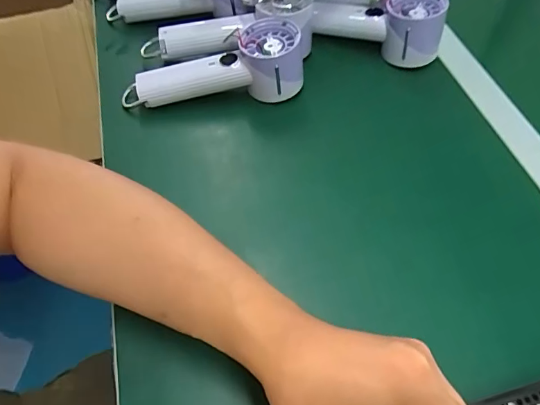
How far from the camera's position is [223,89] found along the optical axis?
44.8 cm

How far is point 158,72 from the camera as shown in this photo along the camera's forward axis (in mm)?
451

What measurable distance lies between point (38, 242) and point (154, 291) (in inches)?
3.95

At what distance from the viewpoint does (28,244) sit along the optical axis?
30.3 cm

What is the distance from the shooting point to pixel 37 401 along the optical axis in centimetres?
42.2

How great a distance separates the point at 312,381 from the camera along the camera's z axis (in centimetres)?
22.2

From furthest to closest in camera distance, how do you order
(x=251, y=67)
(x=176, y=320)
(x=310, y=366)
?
(x=251, y=67)
(x=176, y=320)
(x=310, y=366)

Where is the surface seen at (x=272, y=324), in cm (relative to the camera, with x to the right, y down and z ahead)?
(0.1, 7.0, 24.5)

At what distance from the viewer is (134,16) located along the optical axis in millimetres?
553

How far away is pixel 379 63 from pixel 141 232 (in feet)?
1.170

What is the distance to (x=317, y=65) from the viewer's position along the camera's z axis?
486 millimetres

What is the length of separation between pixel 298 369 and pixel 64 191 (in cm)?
19.8

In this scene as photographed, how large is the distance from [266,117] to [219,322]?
0.263 metres

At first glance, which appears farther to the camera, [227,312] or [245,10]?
[245,10]

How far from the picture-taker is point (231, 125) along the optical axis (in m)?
0.447

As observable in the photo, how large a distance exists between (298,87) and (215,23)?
0.126m

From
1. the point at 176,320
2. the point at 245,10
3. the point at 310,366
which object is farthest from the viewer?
the point at 245,10

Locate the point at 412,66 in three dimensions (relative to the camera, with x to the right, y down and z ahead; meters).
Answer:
(0.162, -0.155, 0.492)

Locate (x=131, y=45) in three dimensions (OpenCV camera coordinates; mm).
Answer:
(-167, -189, 506)

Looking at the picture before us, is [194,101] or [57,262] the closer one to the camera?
[57,262]

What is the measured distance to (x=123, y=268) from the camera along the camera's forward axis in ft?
0.894

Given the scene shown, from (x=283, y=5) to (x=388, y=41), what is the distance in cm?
13.1

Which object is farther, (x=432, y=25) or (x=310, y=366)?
(x=432, y=25)
